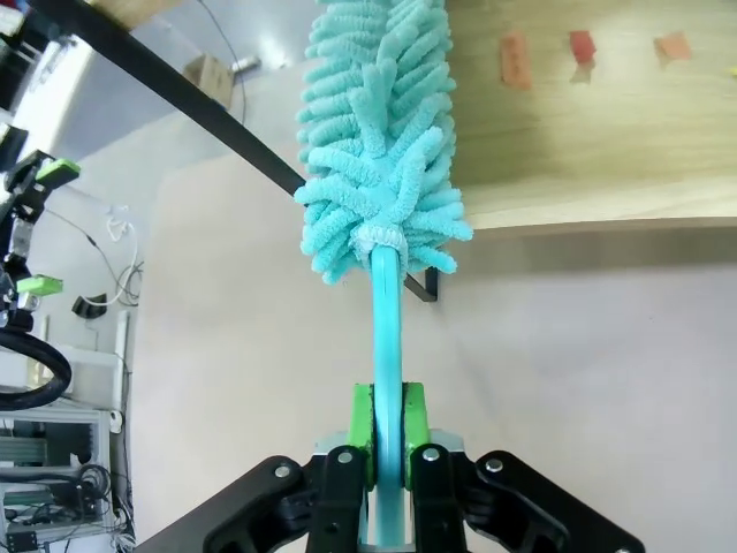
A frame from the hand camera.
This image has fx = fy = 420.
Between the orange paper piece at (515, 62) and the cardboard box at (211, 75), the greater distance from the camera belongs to the cardboard box.
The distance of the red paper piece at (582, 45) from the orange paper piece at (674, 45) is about 7cm.
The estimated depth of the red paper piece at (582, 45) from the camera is 20cm.
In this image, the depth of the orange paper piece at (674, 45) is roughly 18cm.
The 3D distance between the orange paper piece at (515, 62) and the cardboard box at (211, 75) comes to 195cm.
